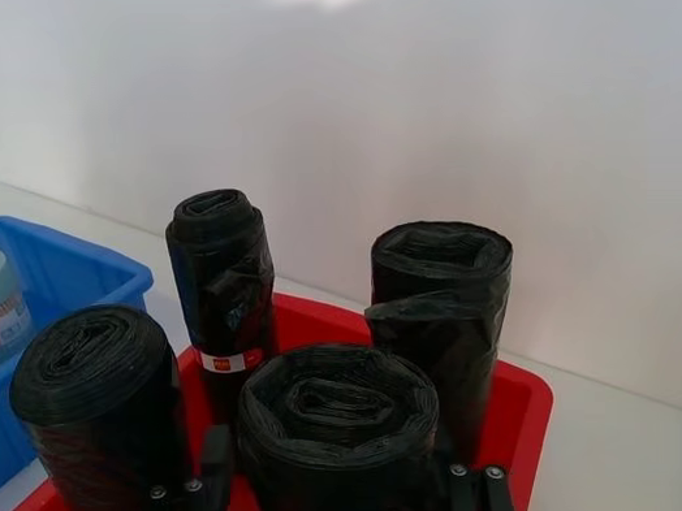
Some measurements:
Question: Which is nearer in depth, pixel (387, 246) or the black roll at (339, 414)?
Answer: the black roll at (339, 414)

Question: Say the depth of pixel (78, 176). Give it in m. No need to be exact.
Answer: It's 0.52 meters away.

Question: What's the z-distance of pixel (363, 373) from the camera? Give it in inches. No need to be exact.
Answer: Estimated at 5 inches.

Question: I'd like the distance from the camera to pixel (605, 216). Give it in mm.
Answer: Looks like 292 millimeters.

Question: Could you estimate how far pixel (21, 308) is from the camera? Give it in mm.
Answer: I'd say 327 millimeters.

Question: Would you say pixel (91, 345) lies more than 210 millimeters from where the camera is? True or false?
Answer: False

